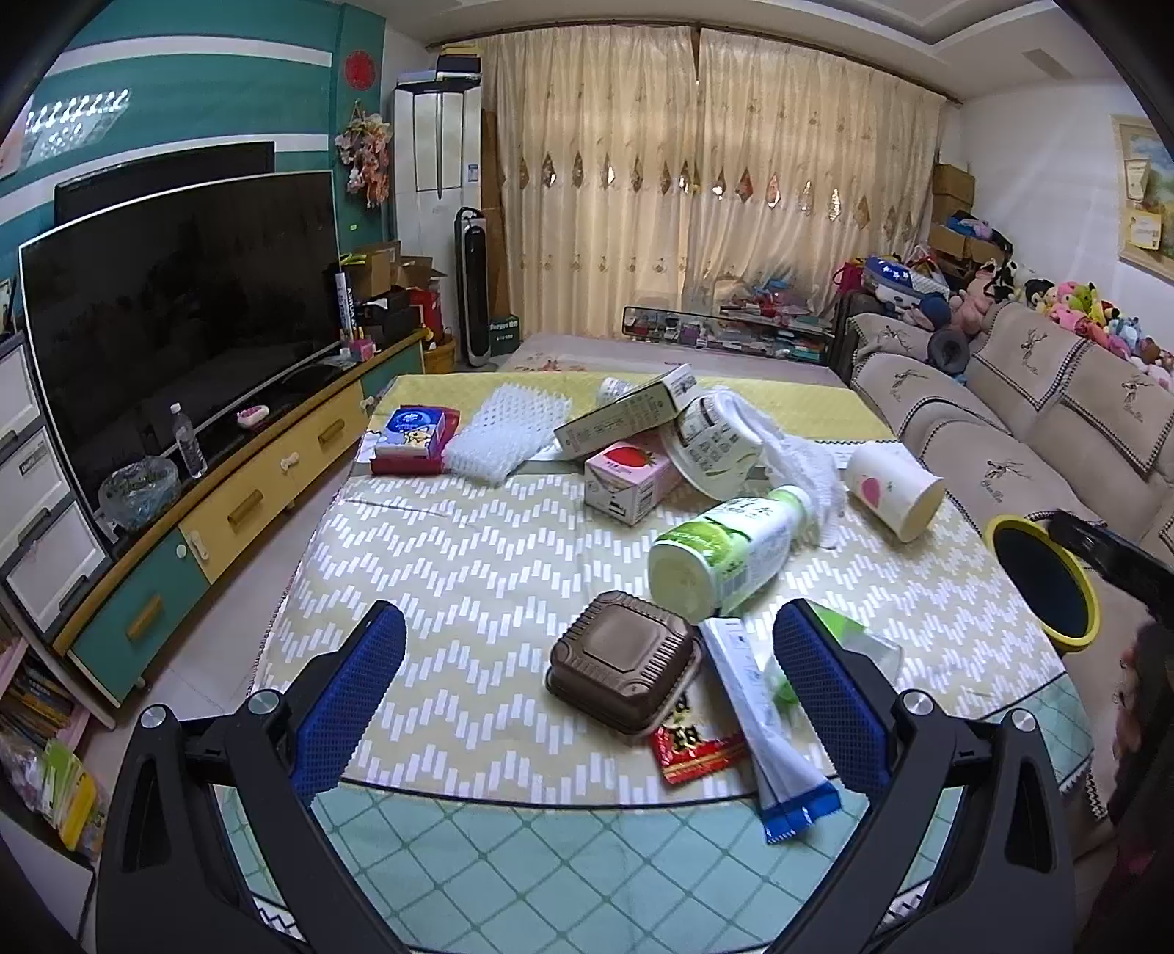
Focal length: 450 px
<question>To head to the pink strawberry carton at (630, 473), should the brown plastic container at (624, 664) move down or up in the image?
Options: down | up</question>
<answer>up</answer>
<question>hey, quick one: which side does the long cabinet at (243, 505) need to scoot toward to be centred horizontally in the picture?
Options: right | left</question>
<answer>right</answer>
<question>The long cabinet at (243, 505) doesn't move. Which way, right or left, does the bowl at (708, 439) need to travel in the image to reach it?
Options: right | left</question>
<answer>left</answer>
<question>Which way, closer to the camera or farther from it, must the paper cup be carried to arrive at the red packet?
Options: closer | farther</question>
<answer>closer</answer>
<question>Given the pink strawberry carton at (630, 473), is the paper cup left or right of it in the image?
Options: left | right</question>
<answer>right</answer>
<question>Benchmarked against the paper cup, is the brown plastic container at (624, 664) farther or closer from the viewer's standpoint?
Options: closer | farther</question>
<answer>closer</answer>
